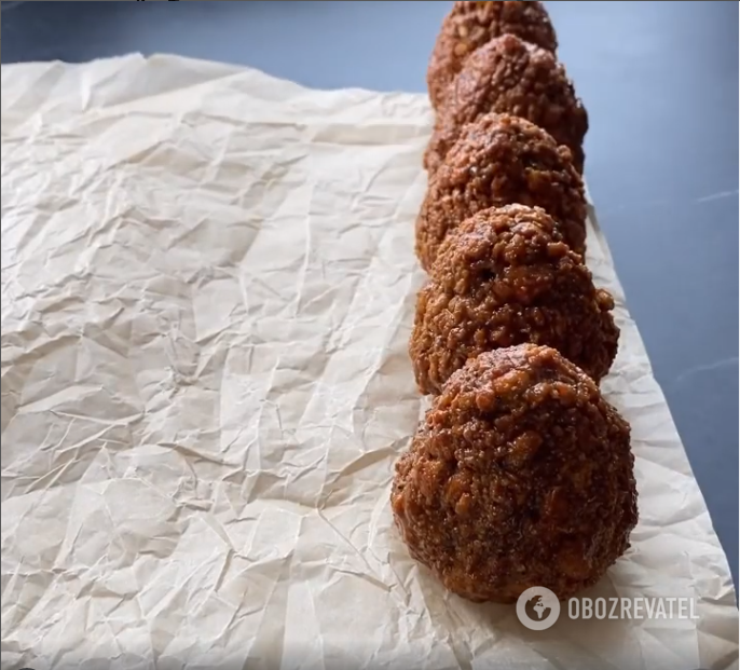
Would a ruler show the golden brown cookie ball near 518,478 as wider than 7 cm? No
